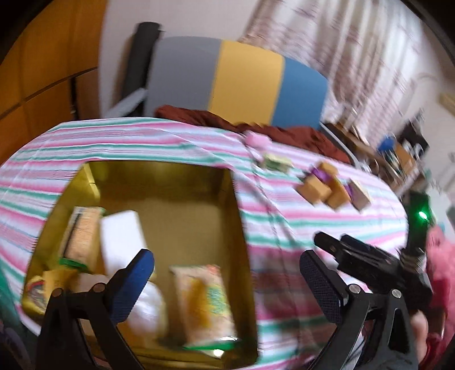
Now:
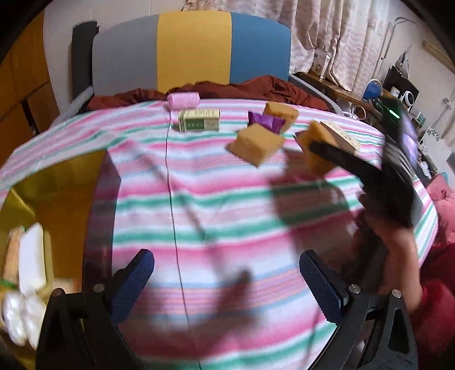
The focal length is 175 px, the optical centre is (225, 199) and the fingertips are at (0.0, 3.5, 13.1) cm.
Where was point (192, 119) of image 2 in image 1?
[272, 161]
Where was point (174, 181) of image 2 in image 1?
[272, 206]
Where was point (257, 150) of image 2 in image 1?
[316, 194]
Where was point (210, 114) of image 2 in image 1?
[285, 160]
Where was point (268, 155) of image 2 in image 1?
[320, 198]
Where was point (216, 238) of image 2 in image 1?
[300, 245]
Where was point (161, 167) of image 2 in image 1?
[260, 193]
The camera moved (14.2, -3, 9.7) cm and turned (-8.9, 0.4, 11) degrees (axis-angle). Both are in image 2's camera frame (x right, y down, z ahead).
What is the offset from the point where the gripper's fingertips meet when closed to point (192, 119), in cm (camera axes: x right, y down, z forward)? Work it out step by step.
Same point in image 1: (272, 161)
Lens distortion: too large to triangulate
Estimated depth ≈ 27.3 cm
Right of the camera ≈ -5.7 cm
Down from the camera ≈ -13.5 cm
From the fingertips = (right, down, depth) - fingertips = (-5.7, -13.5, 27.3) - (0.0, 3.5, 13.1) = (-5.7, -17.0, 14.2) cm
Between the fingers? no
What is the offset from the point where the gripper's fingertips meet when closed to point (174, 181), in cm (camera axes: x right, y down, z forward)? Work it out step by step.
Same point in image 1: (272, 206)
Lens distortion: small
Without the rotation = (272, 206) rotated by (8.9, -0.4, -11) degrees = (269, 170)
Parallax in x = 269 - 174 = 95 px
Pixels from centre = 269 - 225 = 44 px
Depth = (focal length · move right - pixels from centre · move ahead) / parallax = (175 · 14.2 - 44 · 9.7) / 95 = (2485 - 426.8) / 95 = 2058.2 / 95 = 21.7 cm
Right of the camera ≈ -6.5 cm
Down from the camera ≈ -2.3 cm
From the fingertips = (right, down, depth) - fingertips = (-6.5, -2.3, 21.7) - (0.0, 3.5, 13.1) = (-6.5, -5.8, 8.6) cm
Between the fingers? no
